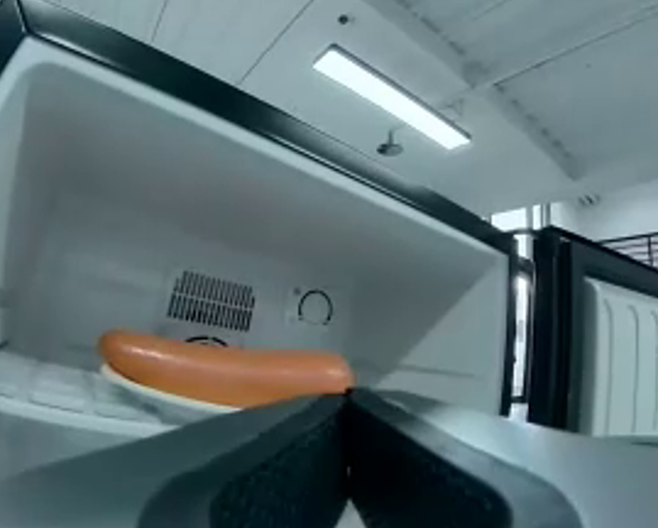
Assess if the point at (343, 91) is at a larger distance from the camera than the point at (42, 130). Write 1 for yes and 0 for no.

1

How far does the point at (3, 184) sit from the point at (221, 62)? (Unit: m) No need to be exact.

2.7 meters

Taking depth into account, what's the distance between the point at (546, 380) and the point at (343, 91)? (Unit: m) No need to be exact.

2.6 meters

Let me know whether the point at (546, 380) is farther from the camera than 0.4 meters. Write 1 for yes and 0 for no.

0

For the point at (3, 184) and the point at (221, 62), which is farther from the camera?

the point at (221, 62)

Compute the depth of the point at (297, 35) in camera coordinates. (Unit: m) No need to be exact.

2.0 meters

Find the depth of the point at (282, 33). (Unit: m) No need to be exact.

2.0 meters

What distance is there between the point at (282, 33) and the point at (297, 35)? (Unit: m) No need to be exact.

0.1 meters

